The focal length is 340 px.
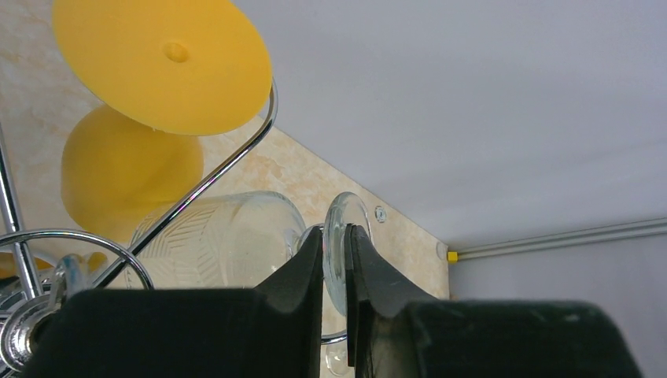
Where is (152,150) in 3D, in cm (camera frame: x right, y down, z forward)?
(-9.8, -2.0, 17.8)

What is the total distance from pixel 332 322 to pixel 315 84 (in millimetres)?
386

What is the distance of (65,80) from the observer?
391 mm

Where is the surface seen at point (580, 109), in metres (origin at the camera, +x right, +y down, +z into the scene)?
(0.369, -0.121, 0.514)

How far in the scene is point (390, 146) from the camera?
0.646 metres

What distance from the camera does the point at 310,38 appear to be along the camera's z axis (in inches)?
18.04

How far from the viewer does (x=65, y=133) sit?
37.8 centimetres

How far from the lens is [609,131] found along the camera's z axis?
547mm

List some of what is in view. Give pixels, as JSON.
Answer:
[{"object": "wine glass rack", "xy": [210, 178]}, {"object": "yellow glass", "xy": [162, 59]}, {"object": "clear wine glass", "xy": [228, 240]}]

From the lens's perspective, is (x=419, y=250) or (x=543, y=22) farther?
(x=419, y=250)

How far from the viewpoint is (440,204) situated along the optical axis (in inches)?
32.13

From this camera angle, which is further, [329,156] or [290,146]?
[329,156]

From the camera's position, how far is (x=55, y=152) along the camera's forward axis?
0.367 m

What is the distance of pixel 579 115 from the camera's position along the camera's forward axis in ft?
1.723

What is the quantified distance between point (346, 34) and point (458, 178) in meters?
0.403

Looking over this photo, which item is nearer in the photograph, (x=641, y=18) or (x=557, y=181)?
(x=641, y=18)

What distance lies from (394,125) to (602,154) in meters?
0.375

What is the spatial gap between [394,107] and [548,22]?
23.2 centimetres
